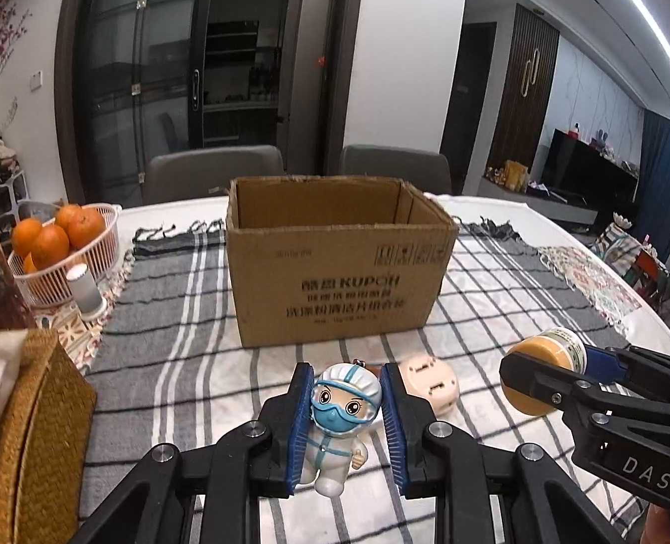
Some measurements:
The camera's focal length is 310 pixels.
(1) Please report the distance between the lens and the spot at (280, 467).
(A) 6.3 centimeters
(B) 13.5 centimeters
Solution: A
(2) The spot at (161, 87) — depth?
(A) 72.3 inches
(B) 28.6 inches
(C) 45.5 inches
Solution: C
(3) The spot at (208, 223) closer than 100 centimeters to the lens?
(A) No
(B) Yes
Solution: B
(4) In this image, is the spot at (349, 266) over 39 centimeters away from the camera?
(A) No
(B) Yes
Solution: A
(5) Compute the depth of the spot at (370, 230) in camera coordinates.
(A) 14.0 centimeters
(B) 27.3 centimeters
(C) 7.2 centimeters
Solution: B
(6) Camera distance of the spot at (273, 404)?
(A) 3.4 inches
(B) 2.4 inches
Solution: A
